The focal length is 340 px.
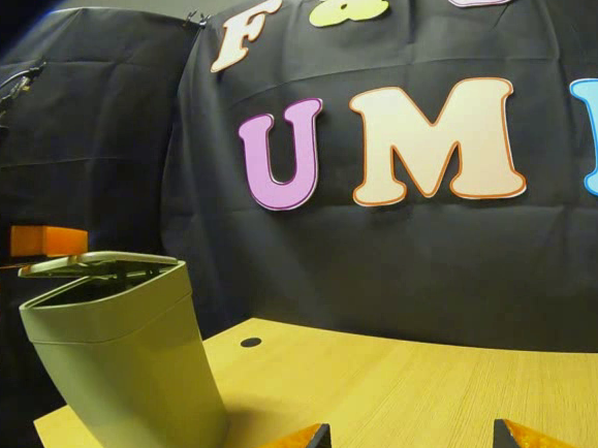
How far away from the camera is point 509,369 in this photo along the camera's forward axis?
0.421 meters

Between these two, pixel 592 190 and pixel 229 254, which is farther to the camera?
pixel 229 254

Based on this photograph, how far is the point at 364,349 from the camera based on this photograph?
615mm

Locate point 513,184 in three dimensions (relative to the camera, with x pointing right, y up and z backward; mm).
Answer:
(368, 101, -518)

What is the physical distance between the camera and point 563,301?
45.6 centimetres

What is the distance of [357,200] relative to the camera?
2.358 ft

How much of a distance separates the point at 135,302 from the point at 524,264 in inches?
23.49

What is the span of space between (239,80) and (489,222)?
0.869 meters

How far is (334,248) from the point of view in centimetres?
75.9

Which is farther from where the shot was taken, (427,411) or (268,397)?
(268,397)

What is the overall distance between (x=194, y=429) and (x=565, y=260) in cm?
64.8

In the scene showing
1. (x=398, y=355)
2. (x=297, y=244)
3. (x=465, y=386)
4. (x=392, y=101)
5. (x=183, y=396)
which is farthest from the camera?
(x=297, y=244)

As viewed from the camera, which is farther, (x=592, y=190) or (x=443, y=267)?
(x=443, y=267)

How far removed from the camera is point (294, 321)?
2.782 feet

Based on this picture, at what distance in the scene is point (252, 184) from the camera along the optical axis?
91.0cm

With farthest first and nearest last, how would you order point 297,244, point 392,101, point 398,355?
point 297,244 > point 392,101 > point 398,355

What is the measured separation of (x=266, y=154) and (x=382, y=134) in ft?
1.047

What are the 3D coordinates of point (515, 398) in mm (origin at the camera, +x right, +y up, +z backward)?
(289, -266, -335)

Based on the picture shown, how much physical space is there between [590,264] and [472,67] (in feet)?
1.652

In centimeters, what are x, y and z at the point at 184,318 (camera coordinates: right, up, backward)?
(-14.4, -11.6, -38.1)

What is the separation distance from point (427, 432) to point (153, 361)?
0.337 meters

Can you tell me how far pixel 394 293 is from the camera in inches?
26.46

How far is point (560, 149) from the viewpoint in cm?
46.5
